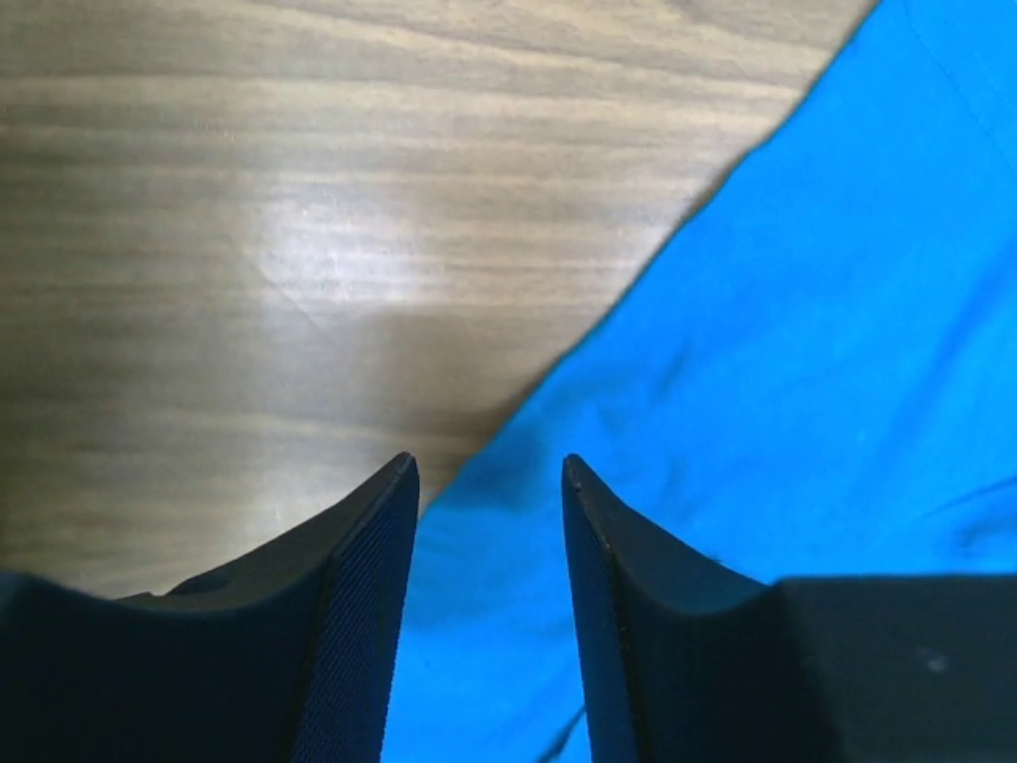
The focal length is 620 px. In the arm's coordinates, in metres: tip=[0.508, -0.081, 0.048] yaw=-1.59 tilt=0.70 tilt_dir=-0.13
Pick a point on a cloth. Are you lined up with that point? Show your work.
Cloth: pixel (796, 390)
Going straight down, the gripper lands at: (481, 437)
Gap right in the image ≈ 0.091 m
Gap up in the image ≈ 0.013 m
Image right, in the arm's axes = (cos(yaw), sin(yaw)) = (cos(-1.59), sin(-1.59)) = (-0.019, -1.000)
Image up, in the arm's axes = (-sin(yaw), cos(yaw)) = (1.000, -0.019)
Move = gap right · image right + gap up · image up = 0.091 · (-0.019, -1.000) + 0.013 · (1.000, -0.019) = (0.011, -0.091) m
New position = tip + move = (0.508, -0.081) + (0.011, -0.091) = (0.519, -0.172) m
Length of the move = √(0.011² + (-0.091)²) = 0.092 m
Lined up (within 0.02 m)? 0.092 ≥ 0.02, so no
